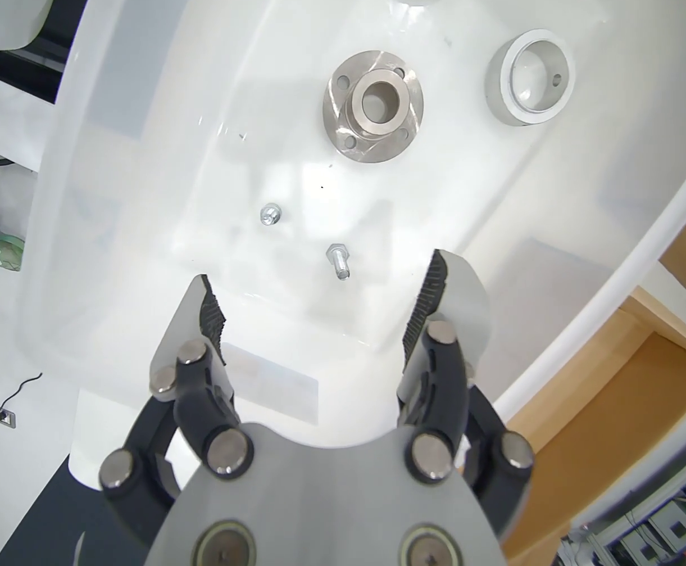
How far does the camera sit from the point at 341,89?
0.437 feet

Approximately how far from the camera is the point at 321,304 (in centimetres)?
20.1

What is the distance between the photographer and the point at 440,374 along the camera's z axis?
0.08 m

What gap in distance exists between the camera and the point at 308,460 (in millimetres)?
57

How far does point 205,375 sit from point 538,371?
0.429 feet

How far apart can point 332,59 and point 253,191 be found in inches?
3.39

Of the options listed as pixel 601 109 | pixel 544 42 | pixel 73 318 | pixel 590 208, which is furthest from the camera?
pixel 590 208

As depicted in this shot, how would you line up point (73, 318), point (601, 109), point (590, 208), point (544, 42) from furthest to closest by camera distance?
point (590, 208)
point (601, 109)
point (544, 42)
point (73, 318)

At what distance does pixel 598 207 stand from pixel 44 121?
73.7cm

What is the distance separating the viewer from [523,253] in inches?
7.67

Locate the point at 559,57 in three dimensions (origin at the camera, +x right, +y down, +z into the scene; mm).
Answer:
(123, -127, 138)

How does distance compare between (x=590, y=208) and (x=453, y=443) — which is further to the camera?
(x=590, y=208)

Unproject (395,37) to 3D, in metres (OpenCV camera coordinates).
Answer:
(0.028, -0.132, 0.136)

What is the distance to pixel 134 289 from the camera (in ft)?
0.59

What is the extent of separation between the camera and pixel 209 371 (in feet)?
0.26

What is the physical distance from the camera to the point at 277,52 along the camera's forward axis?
133 millimetres

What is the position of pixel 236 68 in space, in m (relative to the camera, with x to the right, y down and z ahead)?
(-0.058, -0.115, 0.134)

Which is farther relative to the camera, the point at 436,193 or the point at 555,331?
the point at 436,193

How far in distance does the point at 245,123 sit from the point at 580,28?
20.8 cm

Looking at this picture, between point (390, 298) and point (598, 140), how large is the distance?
0.18 metres

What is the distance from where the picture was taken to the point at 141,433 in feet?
0.24

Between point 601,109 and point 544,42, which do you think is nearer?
point 544,42

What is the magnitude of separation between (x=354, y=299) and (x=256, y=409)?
102mm
